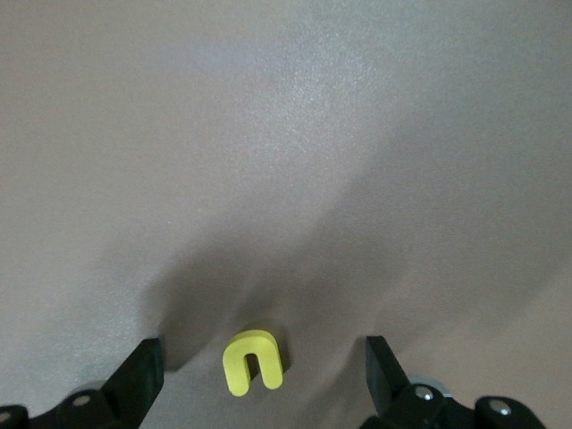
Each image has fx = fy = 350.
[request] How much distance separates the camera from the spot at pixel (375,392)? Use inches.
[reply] ~5.2 inches.
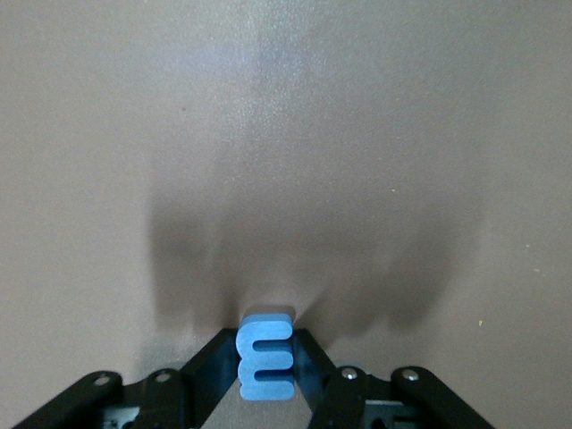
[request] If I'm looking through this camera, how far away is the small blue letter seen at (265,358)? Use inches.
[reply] ~5.6 inches.
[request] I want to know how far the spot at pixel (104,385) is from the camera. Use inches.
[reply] ~4.0 inches.
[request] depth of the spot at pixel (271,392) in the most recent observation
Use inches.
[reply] ~5.7 inches.
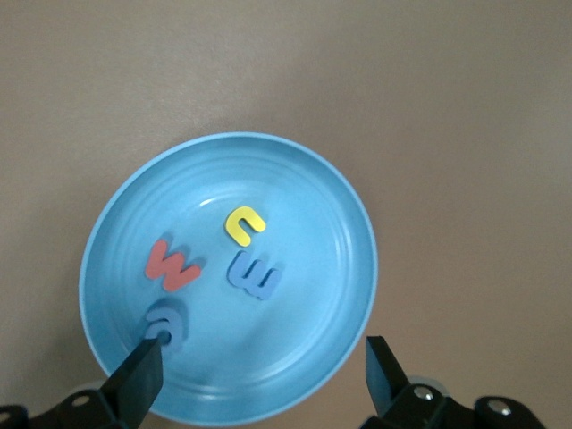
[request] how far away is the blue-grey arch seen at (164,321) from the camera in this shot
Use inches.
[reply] ~9.0 inches.
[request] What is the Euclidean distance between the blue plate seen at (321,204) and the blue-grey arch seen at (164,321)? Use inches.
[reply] ~5.3 inches.
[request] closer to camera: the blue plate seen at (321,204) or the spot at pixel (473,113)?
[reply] The blue plate seen at (321,204).
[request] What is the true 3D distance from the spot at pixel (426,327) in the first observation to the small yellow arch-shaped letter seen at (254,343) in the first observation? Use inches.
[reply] ~3.0 inches.
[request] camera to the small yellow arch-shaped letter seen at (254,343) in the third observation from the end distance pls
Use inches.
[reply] ~5.5 inches.
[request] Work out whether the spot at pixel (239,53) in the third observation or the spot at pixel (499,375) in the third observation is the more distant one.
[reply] The spot at pixel (499,375) in the third observation.
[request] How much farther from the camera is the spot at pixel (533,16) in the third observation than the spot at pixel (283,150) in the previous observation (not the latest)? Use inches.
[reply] 6.8 inches.
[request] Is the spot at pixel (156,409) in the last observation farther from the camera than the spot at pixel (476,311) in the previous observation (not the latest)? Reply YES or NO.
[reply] YES.
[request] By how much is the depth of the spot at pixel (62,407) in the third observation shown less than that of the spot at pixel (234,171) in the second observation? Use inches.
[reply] 1.6 inches.
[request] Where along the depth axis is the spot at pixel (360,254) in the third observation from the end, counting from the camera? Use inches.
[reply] ~5.9 inches.
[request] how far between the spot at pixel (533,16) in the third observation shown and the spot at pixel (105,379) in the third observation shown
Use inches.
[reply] ~18.1 inches.
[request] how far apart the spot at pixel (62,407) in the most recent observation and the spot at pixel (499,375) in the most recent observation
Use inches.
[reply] ~15.5 inches.
